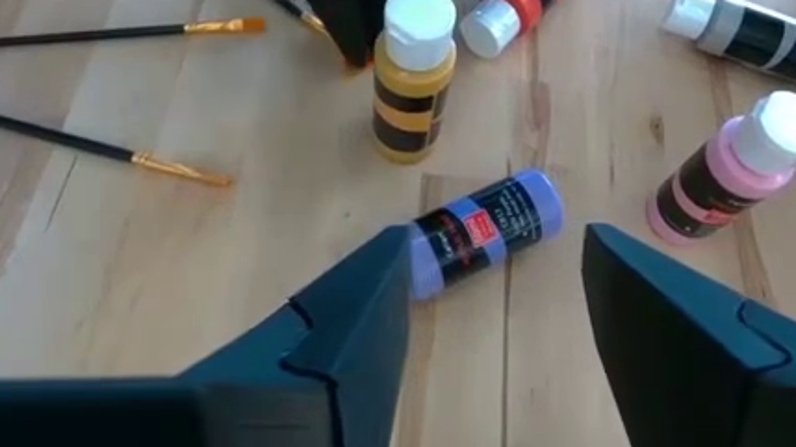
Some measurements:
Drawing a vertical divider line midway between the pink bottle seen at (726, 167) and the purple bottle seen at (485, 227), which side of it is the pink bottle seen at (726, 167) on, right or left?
right
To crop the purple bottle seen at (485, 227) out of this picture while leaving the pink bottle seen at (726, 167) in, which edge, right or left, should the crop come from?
left
